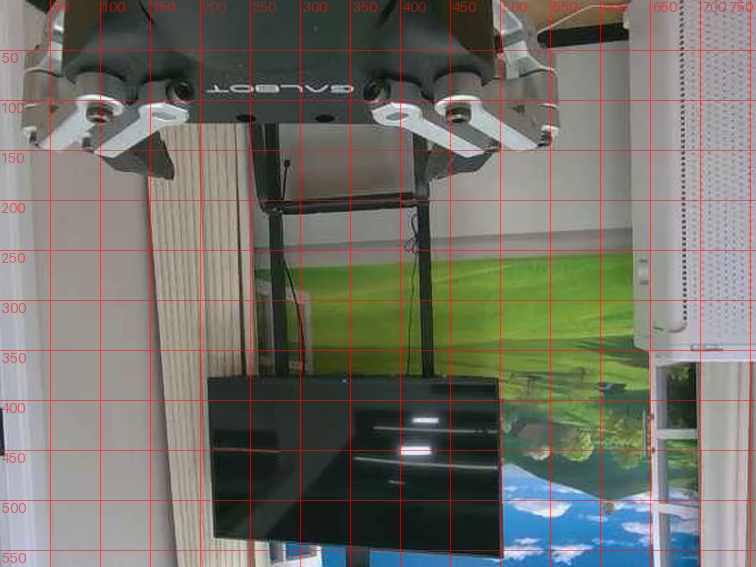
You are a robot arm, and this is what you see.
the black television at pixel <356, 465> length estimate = 95 centimeters.
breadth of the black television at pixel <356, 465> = 55 centimeters.
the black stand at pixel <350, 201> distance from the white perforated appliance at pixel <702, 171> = 92 centimeters.
